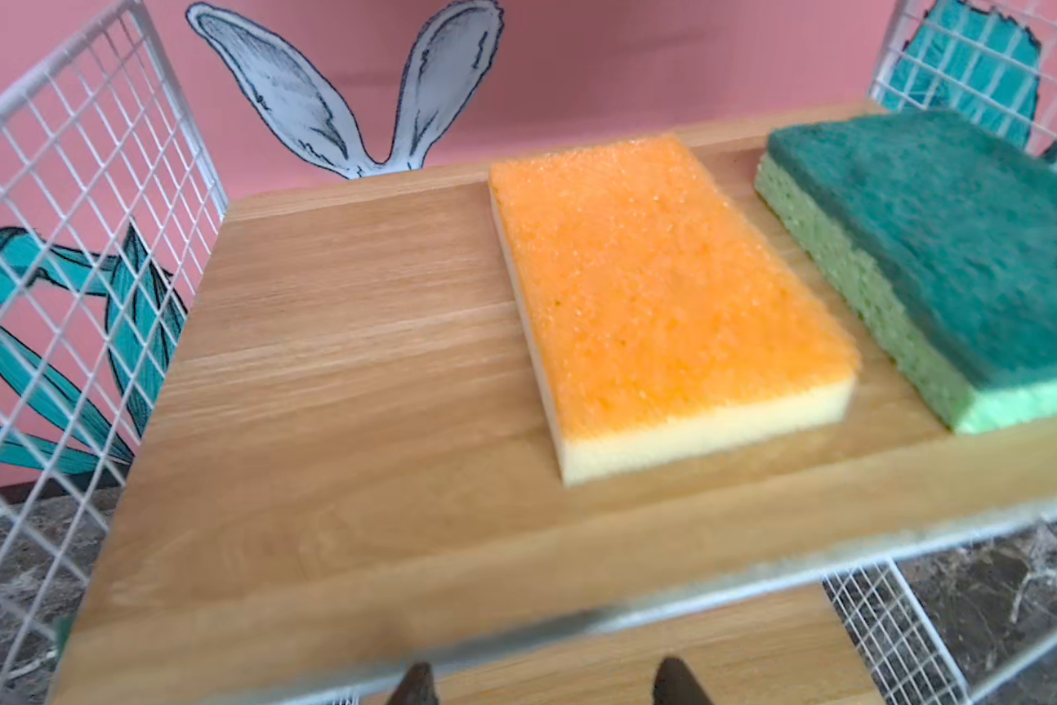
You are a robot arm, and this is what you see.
1. Numbering them 1 and 2 from the left in this photo, which gets number 1, the shelved orange sponge seen at (690, 352) or the dark green scouring-faced sponge seen at (1028, 304)?
the shelved orange sponge
2. If the wrist camera were rolled a half turn about its viewing axis before the shot, which side of the shelved orange sponge seen at (690, 352) would the dark green scouring-faced sponge seen at (1028, 304) appear on, left or right?
left
